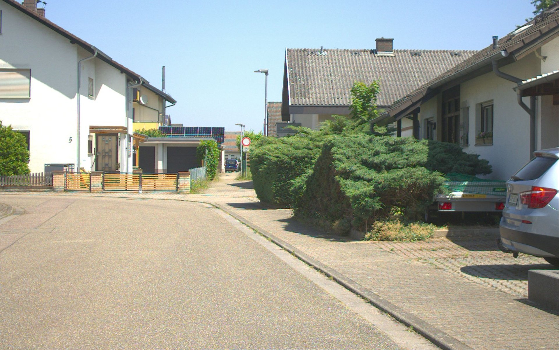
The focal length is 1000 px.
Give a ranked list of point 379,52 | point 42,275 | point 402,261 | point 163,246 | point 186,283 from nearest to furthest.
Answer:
1. point 186,283
2. point 42,275
3. point 402,261
4. point 163,246
5. point 379,52

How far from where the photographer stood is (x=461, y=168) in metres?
20.7

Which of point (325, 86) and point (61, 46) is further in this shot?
point (325, 86)

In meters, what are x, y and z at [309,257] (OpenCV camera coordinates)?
(0.50, 1.34, 15.66)

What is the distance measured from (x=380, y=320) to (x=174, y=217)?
15460 mm

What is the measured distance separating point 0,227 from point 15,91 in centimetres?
2430

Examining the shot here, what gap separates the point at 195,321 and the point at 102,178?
33374mm

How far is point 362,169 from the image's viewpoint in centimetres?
1937

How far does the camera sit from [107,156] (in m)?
50.5

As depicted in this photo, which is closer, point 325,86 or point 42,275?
point 42,275

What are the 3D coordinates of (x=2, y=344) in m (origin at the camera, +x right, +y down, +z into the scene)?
(-2.29, 1.43, 8.30)

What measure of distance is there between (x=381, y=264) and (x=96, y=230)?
799 cm

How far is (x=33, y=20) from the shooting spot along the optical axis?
4524 cm

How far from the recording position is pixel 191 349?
8070 mm

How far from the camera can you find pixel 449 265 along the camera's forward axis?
14238 mm

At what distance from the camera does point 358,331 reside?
9.25 metres

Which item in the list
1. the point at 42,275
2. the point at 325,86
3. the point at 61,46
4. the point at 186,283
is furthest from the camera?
the point at 325,86

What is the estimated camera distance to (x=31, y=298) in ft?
35.8

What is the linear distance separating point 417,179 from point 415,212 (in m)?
1.14

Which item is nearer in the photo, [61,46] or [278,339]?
[278,339]

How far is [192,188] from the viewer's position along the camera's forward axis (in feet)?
138

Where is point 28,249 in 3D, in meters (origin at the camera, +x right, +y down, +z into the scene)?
(-4.18, 1.30, 16.76)

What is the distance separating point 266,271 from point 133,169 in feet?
123
